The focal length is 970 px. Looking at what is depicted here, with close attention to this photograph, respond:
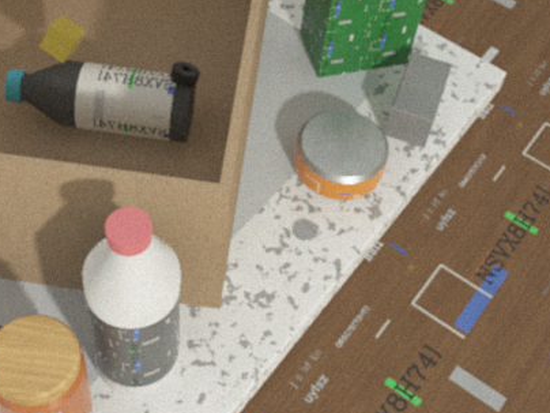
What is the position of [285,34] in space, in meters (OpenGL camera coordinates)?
(0.011, 0.178, -1.001)

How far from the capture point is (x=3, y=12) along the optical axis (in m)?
0.980

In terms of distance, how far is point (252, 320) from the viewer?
0.815 metres

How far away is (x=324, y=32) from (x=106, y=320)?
38.6cm

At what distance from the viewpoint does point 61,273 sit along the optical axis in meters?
0.796

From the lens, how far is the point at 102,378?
30.31 inches

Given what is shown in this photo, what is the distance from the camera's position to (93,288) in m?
0.659

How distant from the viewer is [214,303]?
81.0cm

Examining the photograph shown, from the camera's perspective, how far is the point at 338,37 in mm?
928

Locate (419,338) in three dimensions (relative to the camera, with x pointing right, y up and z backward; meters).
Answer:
(0.231, -0.210, -1.554)

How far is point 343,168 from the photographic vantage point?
868 millimetres

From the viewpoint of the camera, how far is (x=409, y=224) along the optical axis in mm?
1675

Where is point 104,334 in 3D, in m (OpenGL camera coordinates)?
(-0.122, -0.091, -0.694)
